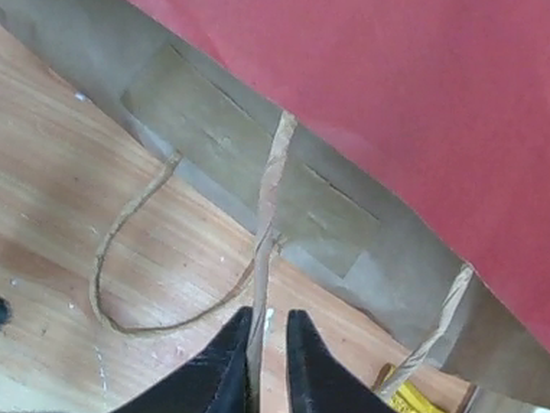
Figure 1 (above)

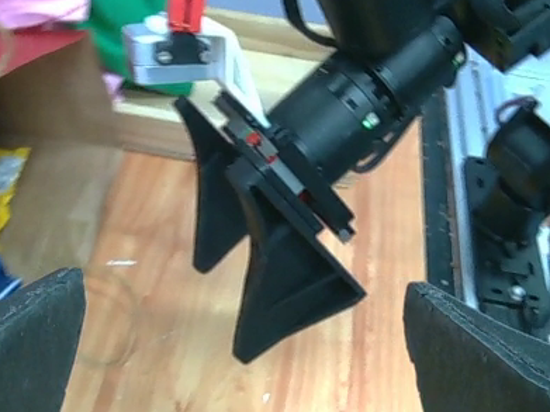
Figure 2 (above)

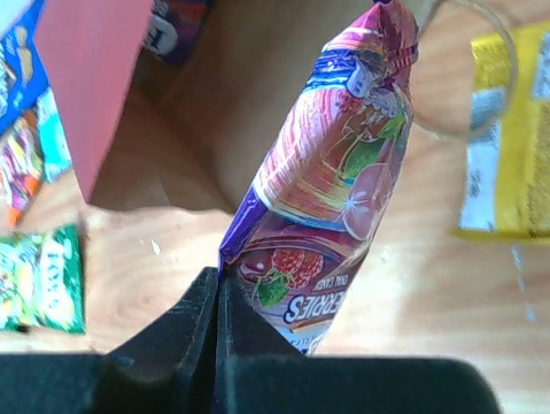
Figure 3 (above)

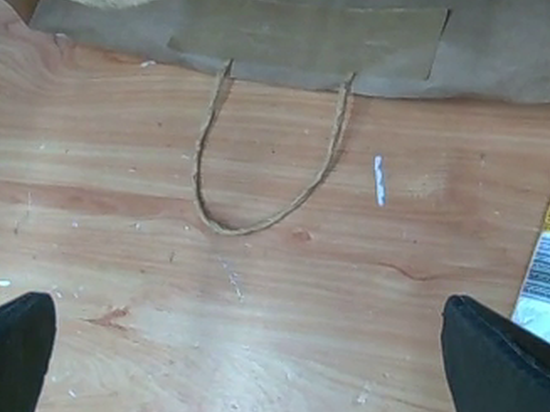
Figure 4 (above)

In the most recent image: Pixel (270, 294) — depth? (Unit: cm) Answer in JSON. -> {"value_cm": 32.8}
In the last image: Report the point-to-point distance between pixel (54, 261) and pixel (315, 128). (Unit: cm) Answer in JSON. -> {"value_cm": 16.4}
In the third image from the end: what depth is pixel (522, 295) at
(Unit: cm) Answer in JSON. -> {"value_cm": 54.1}
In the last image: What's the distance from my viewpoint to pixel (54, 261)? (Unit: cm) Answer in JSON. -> {"value_cm": 36.8}
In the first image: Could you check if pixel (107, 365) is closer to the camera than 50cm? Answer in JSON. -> {"value": true}
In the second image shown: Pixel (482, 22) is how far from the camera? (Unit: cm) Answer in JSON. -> {"value_cm": 28.3}
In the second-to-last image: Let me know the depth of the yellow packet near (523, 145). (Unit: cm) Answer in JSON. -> {"value_cm": 24.2}
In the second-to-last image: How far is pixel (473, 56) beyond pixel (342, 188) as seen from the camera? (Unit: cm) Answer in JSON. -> {"value_cm": 14.9}
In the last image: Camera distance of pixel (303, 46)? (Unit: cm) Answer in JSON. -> {"value_cm": 35.4}
